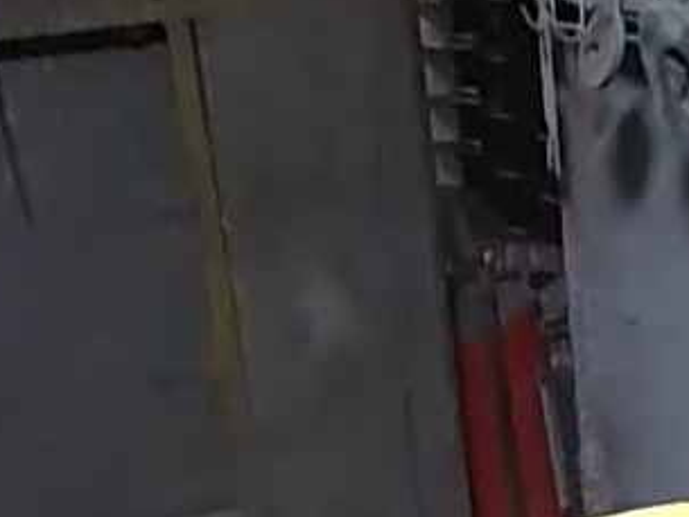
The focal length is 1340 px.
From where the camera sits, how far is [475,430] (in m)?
1.600

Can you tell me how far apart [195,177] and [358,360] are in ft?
0.979

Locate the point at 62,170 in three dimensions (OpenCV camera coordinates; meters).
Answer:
(-0.285, -0.090, 1.422)

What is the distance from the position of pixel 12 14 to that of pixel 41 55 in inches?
1.84

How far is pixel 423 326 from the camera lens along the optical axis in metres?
1.594

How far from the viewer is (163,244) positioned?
4.761 ft

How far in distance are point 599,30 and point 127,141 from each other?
2.360 ft

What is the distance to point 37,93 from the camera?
4.555 feet

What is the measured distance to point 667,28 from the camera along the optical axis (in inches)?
28.33

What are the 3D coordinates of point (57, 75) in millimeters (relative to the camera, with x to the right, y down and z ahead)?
(-283, -183, 1389)

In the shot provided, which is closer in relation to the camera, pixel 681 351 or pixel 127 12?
pixel 681 351

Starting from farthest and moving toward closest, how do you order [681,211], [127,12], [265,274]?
[265,274] → [127,12] → [681,211]

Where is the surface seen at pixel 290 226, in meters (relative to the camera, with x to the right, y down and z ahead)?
(-0.059, -0.035, 1.518)

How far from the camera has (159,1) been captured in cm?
136.9

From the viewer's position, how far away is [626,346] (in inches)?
38.93

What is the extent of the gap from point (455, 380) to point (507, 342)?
0.300 feet

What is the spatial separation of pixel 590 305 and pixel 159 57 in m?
0.594

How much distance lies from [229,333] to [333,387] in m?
0.142

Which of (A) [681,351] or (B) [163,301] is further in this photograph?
(B) [163,301]

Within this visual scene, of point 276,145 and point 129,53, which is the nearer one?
point 129,53

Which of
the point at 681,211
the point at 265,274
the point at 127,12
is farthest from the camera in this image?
the point at 265,274

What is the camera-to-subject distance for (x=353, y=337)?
1.566m

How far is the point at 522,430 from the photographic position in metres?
1.572
